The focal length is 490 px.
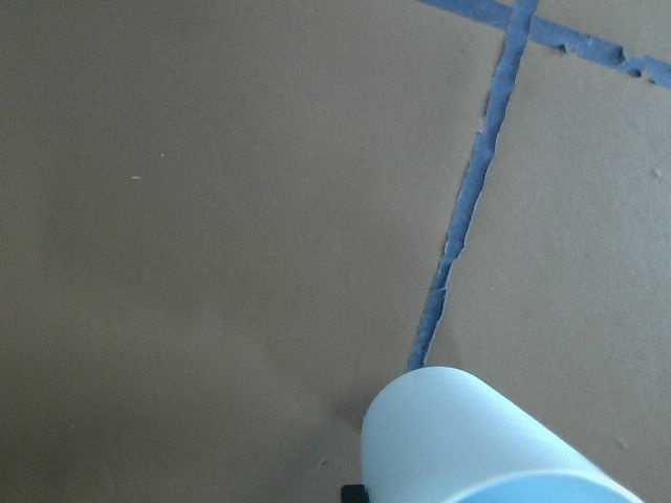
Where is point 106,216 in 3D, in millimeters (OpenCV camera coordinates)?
(-92, -15, 196)

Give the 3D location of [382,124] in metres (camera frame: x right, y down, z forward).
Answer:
(0.019, -0.054, 0.202)

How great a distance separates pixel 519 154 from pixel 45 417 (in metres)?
0.228

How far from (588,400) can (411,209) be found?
123mm

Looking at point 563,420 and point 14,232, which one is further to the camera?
point 563,420

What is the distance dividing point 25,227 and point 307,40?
135 millimetres

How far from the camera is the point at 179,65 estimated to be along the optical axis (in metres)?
0.192

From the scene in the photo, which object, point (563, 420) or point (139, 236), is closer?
point (139, 236)

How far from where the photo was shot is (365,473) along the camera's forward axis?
0.516ft

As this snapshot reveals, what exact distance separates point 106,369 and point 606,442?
0.746 feet

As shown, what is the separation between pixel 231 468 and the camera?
0.212 m

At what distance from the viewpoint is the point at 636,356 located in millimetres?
225

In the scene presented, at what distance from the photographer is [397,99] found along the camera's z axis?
20.1cm

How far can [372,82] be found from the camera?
0.654 ft

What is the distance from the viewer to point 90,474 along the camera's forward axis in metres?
0.206

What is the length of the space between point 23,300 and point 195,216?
0.252 feet

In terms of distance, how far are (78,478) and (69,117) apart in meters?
0.149

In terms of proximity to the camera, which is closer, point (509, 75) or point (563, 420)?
point (509, 75)

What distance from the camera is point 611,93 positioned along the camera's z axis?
0.209 meters

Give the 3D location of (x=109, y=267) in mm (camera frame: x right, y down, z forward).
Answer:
(-92, 5, 198)

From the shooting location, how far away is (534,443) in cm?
13.8
